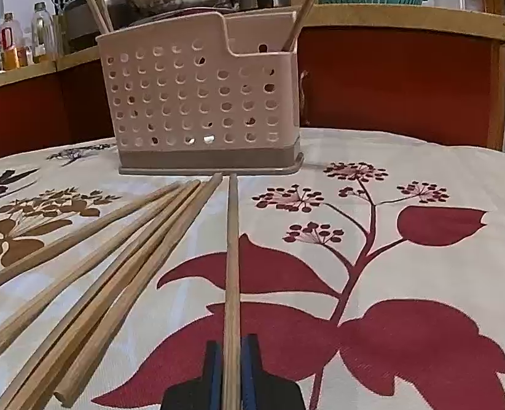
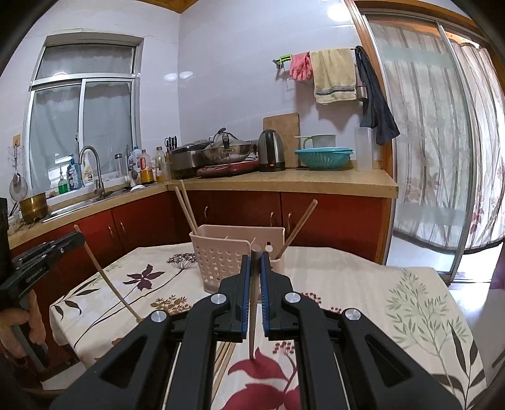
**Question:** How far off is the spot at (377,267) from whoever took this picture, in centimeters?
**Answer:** 40.9 centimetres

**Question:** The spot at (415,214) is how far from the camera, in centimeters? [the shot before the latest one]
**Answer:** 23.8 centimetres

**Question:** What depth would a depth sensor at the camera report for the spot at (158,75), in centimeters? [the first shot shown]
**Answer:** 31.3 centimetres

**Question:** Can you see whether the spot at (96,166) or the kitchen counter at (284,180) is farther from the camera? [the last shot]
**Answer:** the spot at (96,166)

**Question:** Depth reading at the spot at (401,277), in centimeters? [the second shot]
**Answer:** 34.8 centimetres

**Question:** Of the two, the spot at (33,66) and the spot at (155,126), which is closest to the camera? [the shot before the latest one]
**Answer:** the spot at (155,126)

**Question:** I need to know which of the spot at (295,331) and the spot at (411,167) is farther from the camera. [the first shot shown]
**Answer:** the spot at (411,167)

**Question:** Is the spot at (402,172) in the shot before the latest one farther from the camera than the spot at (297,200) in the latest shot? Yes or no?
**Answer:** no

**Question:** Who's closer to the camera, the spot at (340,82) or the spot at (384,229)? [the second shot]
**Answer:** the spot at (384,229)

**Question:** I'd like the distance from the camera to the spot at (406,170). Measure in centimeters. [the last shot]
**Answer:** 96.2 centimetres

